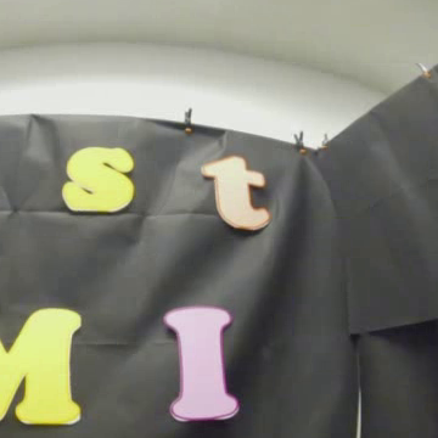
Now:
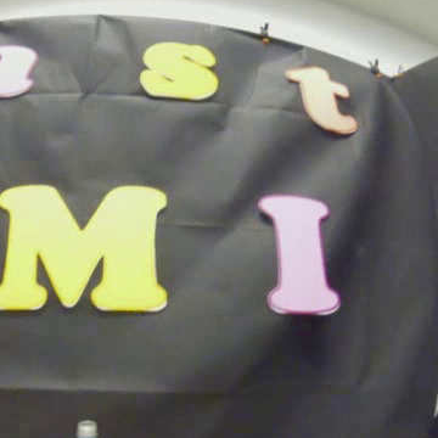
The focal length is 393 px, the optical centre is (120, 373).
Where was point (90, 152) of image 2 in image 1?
[16, 274]
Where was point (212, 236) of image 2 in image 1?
[122, 353]
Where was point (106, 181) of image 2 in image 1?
[29, 304]
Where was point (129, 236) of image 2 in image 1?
[47, 358]
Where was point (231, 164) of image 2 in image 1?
[142, 279]
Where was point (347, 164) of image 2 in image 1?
[256, 262]
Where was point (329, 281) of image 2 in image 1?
[228, 387]
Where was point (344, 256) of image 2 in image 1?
[250, 357]
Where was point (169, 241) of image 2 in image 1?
[83, 360]
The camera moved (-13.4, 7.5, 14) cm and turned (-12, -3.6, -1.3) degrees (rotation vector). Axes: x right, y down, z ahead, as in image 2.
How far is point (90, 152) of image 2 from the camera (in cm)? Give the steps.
Match in image 1: (16, 274)
Lens distortion: too large to triangulate
Depth ~ 73.7 cm
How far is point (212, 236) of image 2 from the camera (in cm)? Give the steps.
Match in image 1: (122, 353)
Lens distortion: too large to triangulate
Depth ~ 77.0 cm
